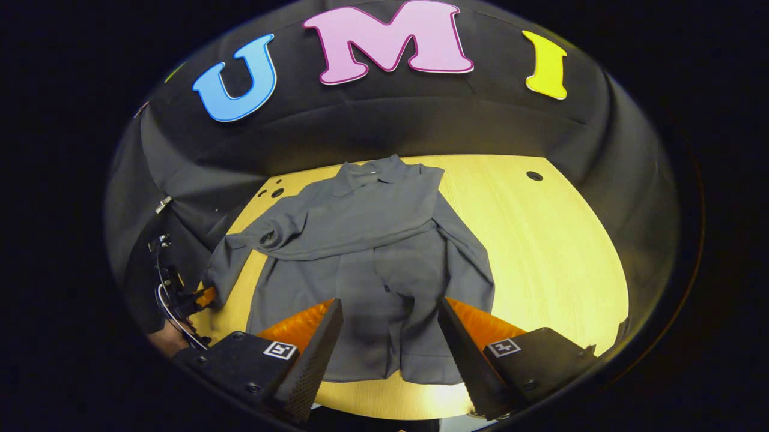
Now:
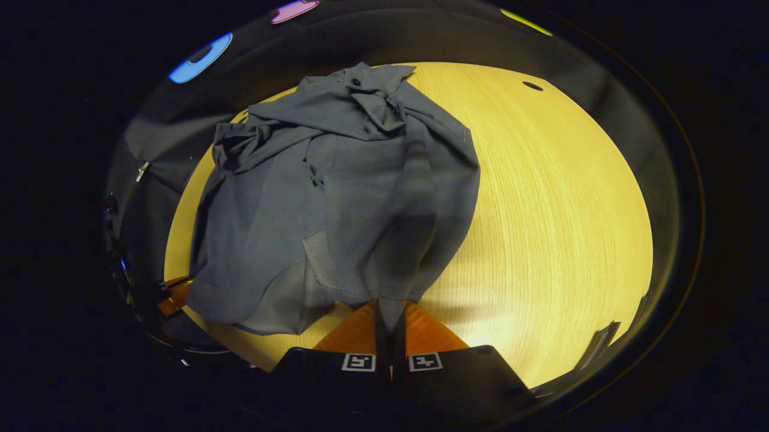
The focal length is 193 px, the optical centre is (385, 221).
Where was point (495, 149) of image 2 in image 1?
[501, 256]
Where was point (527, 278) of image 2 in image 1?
hidden
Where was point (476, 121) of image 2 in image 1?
[490, 232]
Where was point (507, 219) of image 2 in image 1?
[506, 303]
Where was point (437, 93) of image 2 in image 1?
[460, 202]
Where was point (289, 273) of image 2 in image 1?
[381, 345]
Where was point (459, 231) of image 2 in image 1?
hidden
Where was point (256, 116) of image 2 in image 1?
[305, 203]
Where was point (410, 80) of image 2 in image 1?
[440, 188]
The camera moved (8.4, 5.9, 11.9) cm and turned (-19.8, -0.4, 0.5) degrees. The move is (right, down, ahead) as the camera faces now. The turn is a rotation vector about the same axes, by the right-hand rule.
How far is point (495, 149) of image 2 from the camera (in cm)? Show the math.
In image 1: (501, 256)
Lens distortion: too large to triangulate
Estimated depth ≈ 18.2 cm
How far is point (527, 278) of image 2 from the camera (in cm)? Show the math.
In image 1: hidden, so can't triangulate
Estimated depth ≈ 12.3 cm
